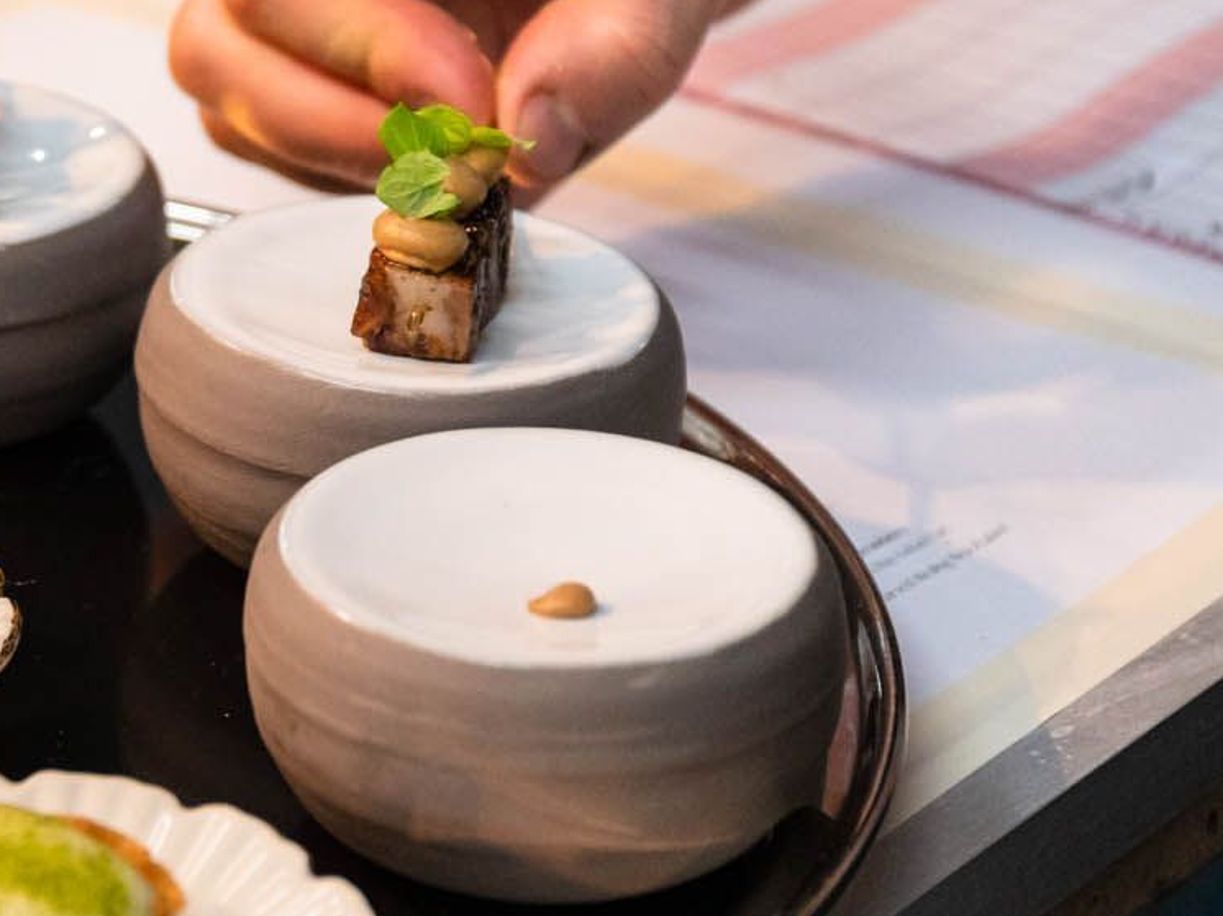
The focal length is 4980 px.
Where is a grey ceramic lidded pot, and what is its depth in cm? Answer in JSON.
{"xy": [540, 693], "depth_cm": 71.8}
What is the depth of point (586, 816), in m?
0.72
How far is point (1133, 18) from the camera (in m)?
1.15
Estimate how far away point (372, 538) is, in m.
0.75
